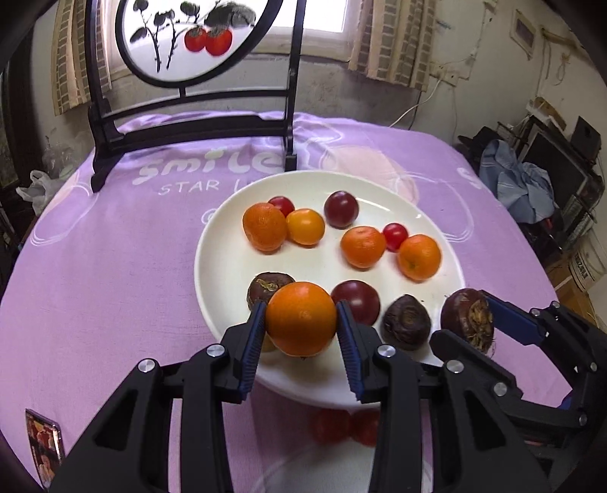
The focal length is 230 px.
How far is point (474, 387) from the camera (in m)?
0.050
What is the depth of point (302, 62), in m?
0.704
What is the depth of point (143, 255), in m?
0.207
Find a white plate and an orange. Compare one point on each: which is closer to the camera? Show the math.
White plate: at (228, 273), depth ≈ 19.8 cm
Orange: at (301, 317), depth ≈ 10.3 cm
Depths: 10.3 < 19.8
Closer to the camera: orange
